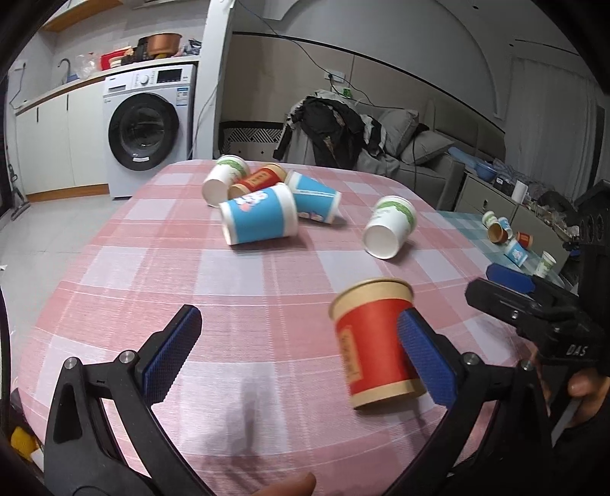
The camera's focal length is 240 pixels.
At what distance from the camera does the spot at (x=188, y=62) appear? 38.6 in
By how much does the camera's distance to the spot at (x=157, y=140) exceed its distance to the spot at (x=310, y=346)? 40.5 in
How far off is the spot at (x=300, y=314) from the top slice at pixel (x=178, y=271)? I don't see the top slice anywhere in the frame.
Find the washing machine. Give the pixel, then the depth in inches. (x=149, y=130), 47.2 in
